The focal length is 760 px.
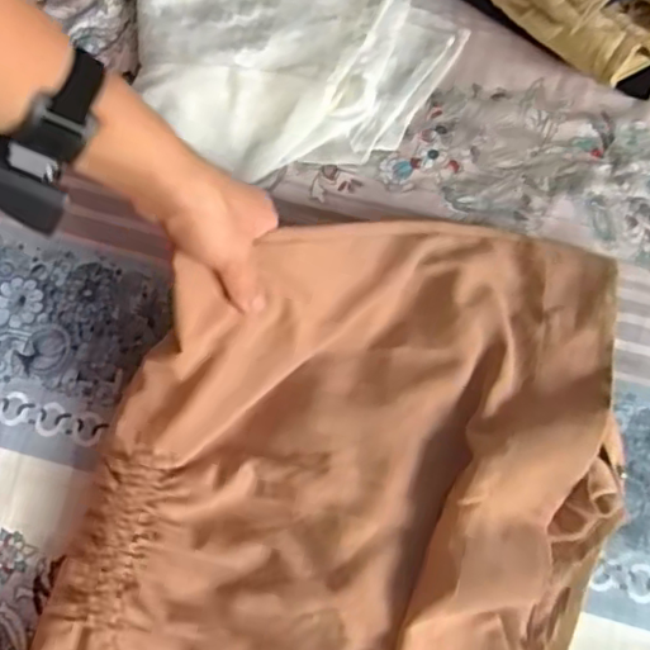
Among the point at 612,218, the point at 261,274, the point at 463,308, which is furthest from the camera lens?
the point at 612,218

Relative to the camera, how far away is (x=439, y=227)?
1.907ft

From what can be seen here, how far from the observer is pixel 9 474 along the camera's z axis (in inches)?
21.05

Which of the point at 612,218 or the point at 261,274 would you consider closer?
the point at 261,274

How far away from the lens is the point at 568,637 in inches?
21.63

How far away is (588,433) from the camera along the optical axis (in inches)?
21.18

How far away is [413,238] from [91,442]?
0.28 m

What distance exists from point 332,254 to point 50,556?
291 millimetres

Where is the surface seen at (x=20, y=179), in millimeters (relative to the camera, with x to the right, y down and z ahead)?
(-165, -79, 389)

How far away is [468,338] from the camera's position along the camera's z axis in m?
0.55

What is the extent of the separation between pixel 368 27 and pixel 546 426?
34.8 centimetres

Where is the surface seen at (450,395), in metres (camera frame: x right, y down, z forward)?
(0.085, 0.047, 0.545)

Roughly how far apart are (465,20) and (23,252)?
0.42 m

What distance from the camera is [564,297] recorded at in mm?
577

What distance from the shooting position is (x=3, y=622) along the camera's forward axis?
1.690 feet

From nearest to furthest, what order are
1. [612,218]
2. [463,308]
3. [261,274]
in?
[261,274] → [463,308] → [612,218]

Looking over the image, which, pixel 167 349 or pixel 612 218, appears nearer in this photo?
pixel 167 349

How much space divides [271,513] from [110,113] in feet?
0.96

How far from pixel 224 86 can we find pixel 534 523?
1.290 feet

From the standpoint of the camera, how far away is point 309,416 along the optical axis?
52.9 cm

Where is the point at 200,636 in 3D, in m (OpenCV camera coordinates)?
(-0.082, 0.199, 0.499)

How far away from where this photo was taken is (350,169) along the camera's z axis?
60.7cm
